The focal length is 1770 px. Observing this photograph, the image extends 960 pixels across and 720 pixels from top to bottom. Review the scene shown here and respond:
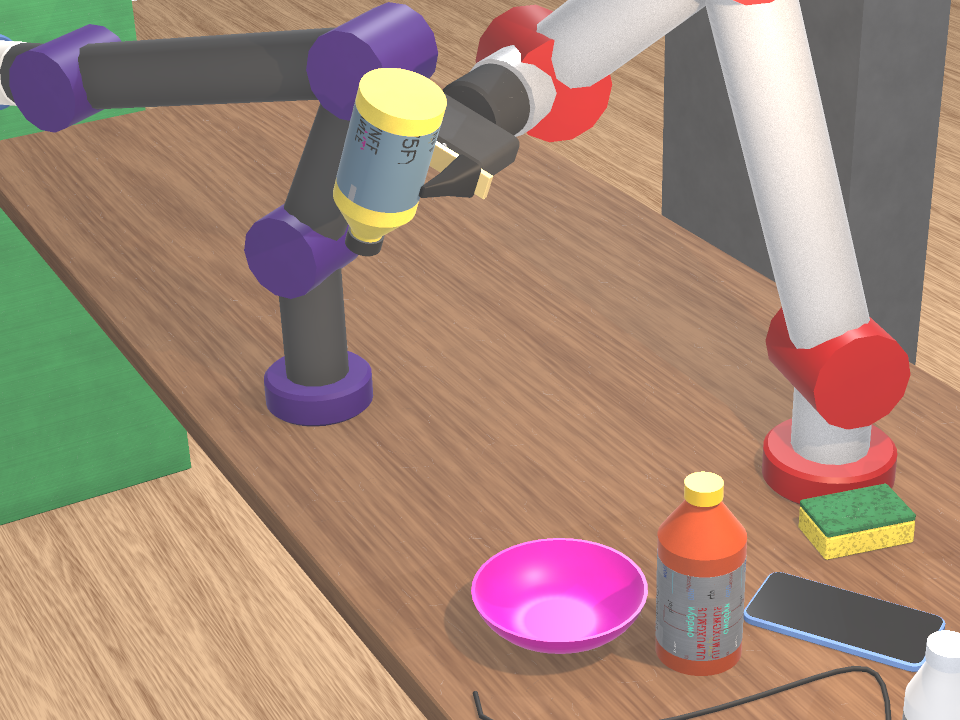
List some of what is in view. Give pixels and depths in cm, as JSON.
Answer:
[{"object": "sponge", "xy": [856, 521], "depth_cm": 152.9}, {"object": "bowl", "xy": [559, 594], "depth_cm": 149.2}]

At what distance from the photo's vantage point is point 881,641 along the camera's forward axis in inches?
55.74

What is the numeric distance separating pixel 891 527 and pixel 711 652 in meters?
0.244

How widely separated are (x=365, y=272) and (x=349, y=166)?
2.368 feet

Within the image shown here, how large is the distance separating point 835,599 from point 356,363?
0.572 m

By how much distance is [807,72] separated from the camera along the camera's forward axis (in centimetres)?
141.7

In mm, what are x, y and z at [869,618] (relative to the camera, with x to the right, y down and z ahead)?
(318, 211, 1443)

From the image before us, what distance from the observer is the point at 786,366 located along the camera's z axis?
158.6cm

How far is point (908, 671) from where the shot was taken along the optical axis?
4.575ft

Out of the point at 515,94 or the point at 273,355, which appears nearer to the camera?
the point at 515,94

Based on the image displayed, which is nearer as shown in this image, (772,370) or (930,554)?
(930,554)

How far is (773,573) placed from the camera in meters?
1.502

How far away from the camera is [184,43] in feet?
5.450

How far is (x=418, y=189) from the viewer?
136.8 cm

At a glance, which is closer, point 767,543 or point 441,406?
point 767,543

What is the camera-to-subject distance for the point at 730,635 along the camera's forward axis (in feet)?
4.552

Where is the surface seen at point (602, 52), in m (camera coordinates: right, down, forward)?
(0.102, -0.255, 1.464)

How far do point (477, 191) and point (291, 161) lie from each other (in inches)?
40.34
